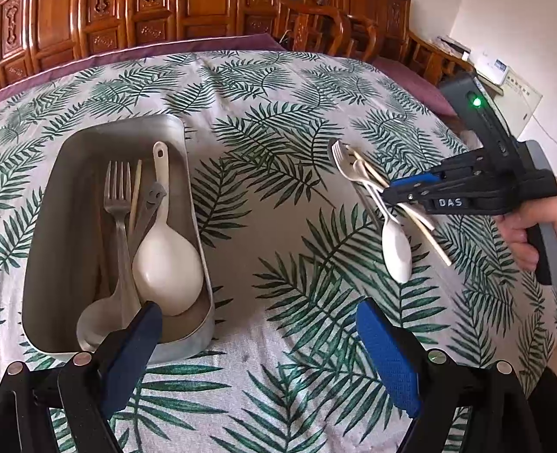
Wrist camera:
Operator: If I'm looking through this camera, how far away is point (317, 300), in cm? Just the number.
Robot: 20.0
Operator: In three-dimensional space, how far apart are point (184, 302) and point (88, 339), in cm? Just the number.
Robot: 7.1
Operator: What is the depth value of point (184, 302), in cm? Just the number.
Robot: 16.6
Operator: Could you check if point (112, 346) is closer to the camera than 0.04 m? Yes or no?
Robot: No
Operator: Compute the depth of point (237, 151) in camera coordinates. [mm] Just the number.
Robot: 291
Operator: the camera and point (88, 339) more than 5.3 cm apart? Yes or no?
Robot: Yes
